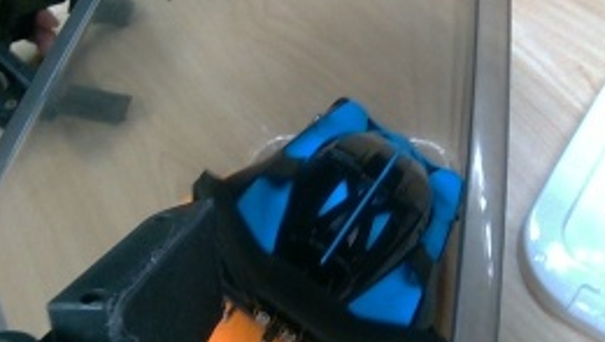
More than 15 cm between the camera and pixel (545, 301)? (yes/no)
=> yes
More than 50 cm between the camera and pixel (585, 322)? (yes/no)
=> no
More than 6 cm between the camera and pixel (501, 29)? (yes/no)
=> yes
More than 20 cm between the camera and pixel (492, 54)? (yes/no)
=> no
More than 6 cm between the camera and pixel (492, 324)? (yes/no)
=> yes
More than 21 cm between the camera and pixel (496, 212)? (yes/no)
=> no
